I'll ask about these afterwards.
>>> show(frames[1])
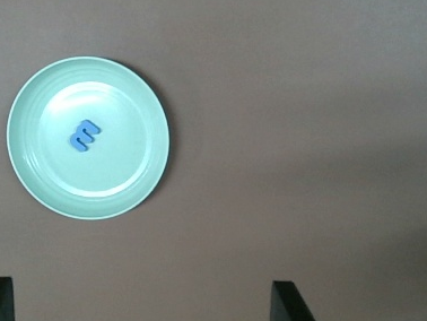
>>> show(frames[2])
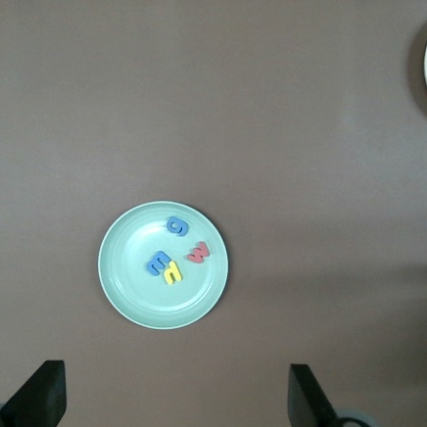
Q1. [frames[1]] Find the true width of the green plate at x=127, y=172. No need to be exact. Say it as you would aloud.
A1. Twenty centimetres.

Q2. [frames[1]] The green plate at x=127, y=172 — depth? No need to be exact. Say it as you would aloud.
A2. Fifty-five centimetres.

